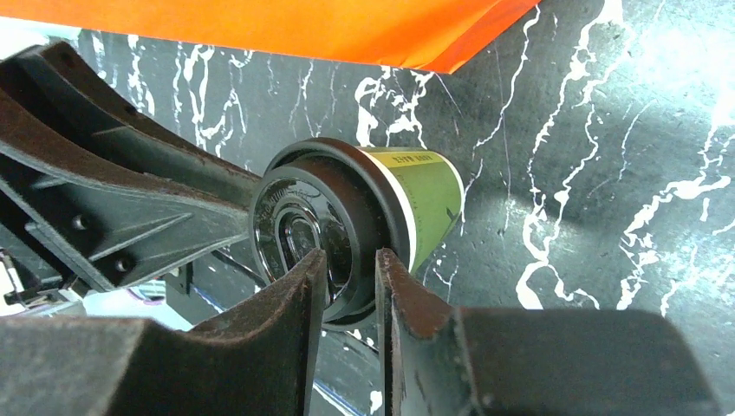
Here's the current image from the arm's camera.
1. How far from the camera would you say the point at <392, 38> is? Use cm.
That's 15 centimetres.
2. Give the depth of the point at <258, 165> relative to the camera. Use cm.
About 35 centimetres.
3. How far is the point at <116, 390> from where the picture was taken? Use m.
Somewhere near 0.03 metres.
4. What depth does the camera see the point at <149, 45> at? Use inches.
It's roughly 16 inches from the lens.
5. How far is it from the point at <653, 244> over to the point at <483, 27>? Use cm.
The distance is about 15 centimetres.
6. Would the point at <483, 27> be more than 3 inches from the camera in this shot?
Yes
